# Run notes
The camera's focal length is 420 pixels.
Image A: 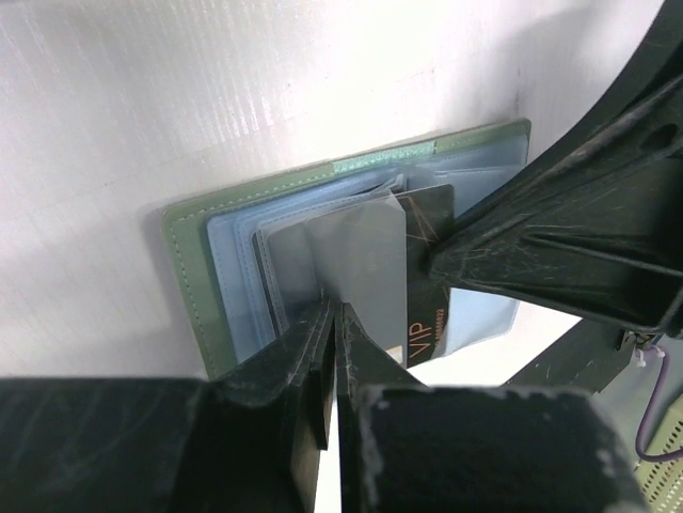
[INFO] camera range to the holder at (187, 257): 12.6 centimetres
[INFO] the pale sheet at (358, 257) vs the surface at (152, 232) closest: the surface at (152, 232)
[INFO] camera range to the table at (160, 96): 10.7 centimetres
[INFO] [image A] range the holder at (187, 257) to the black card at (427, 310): 10.4 centimetres
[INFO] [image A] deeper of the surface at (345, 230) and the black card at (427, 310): the black card at (427, 310)
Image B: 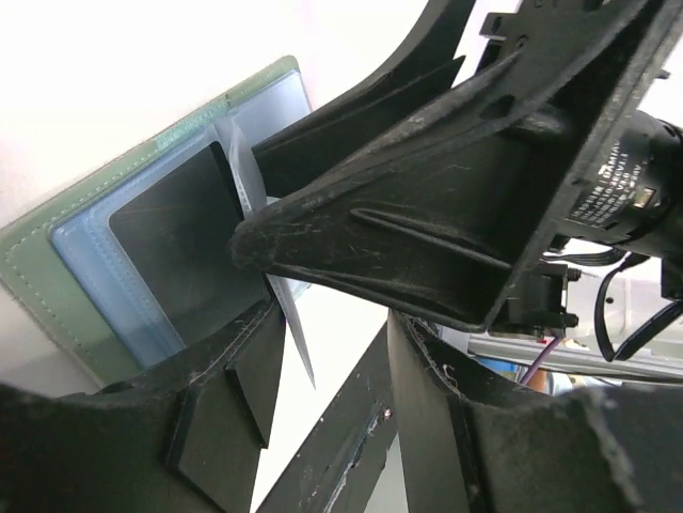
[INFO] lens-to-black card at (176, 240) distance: 14.8 centimetres
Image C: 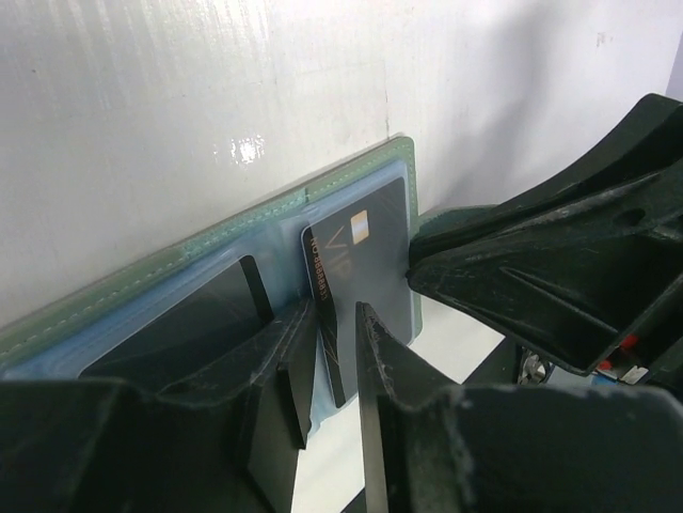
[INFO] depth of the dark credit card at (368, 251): 16.4 centimetres
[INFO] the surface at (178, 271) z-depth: 11.3 centimetres
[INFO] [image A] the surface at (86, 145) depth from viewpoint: 10.3 centimetres
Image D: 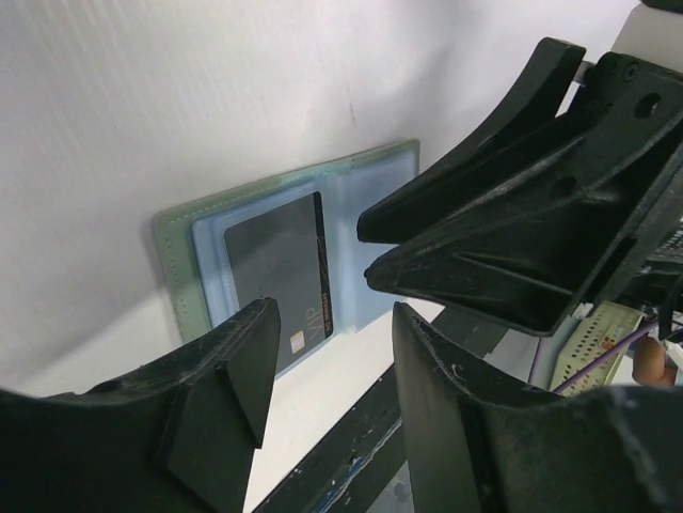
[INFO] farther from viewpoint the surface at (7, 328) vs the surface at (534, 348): the surface at (534, 348)
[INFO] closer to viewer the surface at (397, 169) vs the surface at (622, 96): the surface at (622, 96)
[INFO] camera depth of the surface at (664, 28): 14.3 centimetres
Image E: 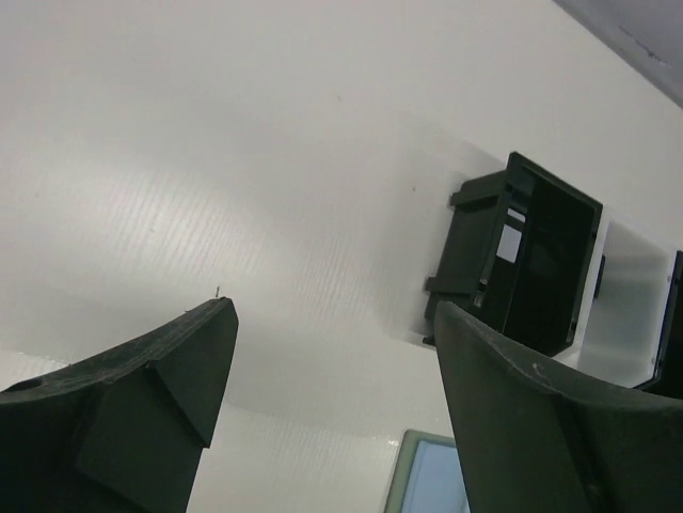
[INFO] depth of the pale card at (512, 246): 44.7 centimetres
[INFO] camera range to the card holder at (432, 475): 39.9 centimetres
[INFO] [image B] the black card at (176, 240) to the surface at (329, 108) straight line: 7.8 centimetres
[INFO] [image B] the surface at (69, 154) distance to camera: 11.4 centimetres
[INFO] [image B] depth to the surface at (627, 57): 10.0 centimetres
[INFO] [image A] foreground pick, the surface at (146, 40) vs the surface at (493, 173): the surface at (146, 40)
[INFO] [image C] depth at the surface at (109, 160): 9.5 centimetres
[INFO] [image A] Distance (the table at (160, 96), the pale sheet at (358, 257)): 8.2 centimetres
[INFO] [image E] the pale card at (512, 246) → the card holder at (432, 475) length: 24.5 centimetres
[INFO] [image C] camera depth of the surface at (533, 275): 16.3 centimetres
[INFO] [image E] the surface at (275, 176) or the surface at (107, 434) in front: the surface at (107, 434)
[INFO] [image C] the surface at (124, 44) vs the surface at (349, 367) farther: the surface at (349, 367)
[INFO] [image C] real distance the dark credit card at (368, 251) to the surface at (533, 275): 6.5 centimetres
